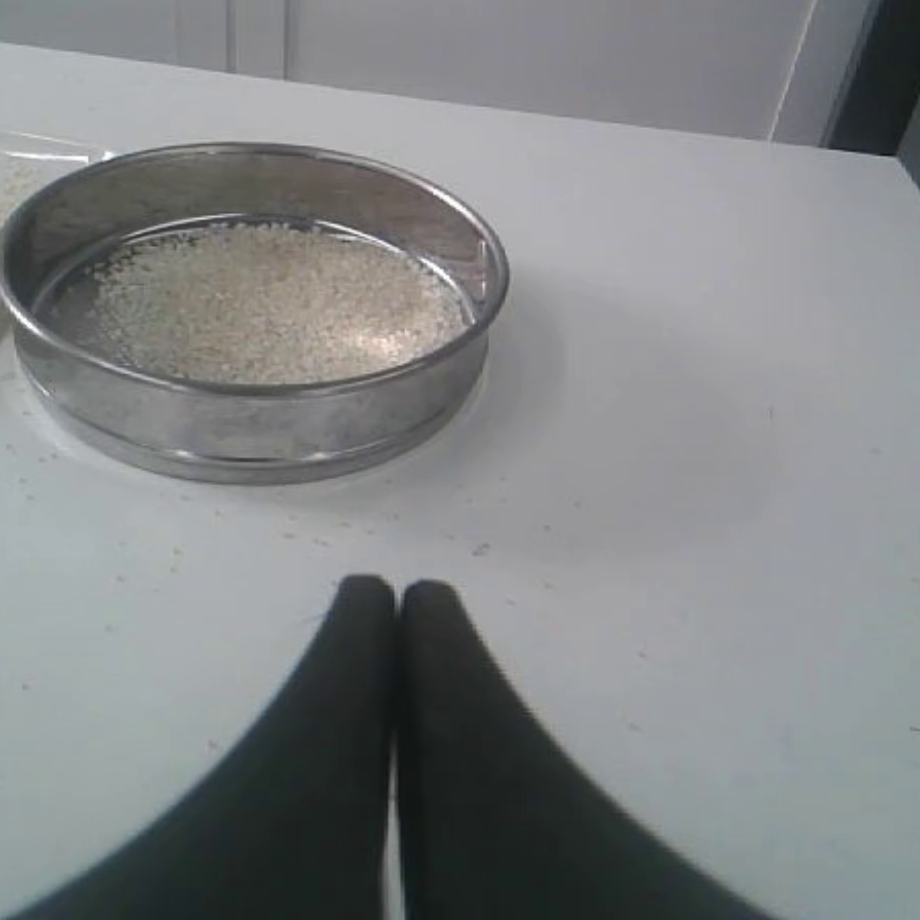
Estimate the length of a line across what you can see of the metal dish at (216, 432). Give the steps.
Real span: about 18.0 cm
Edge pixels: (11, 313), (495, 313)
Span in pixels = 495 - 11 = 484 px
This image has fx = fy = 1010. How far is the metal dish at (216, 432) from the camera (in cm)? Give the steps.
Depth = focal length * real span / span in pixels = 1010 * 18.0 / 484 = 37.6 cm
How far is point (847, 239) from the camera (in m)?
0.576
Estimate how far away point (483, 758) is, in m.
0.079
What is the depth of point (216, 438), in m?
0.352
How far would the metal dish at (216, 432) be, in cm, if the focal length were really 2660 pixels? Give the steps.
Depth = focal length * real span / span in pixels = 2660 * 18.0 / 484 = 98.9 cm
